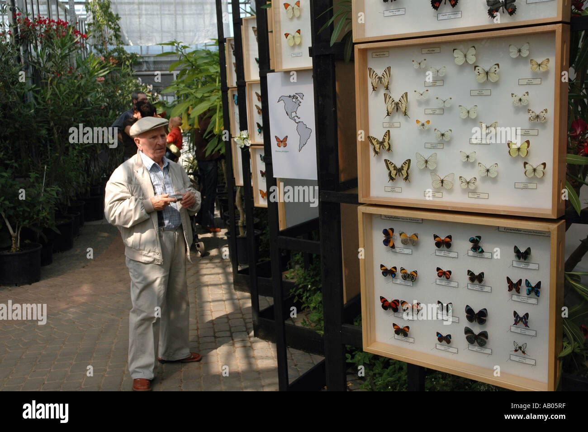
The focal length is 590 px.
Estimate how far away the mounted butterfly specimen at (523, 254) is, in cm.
220.5
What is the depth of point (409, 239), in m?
2.506
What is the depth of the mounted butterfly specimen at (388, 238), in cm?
256.1
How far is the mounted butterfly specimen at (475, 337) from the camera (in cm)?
237.5
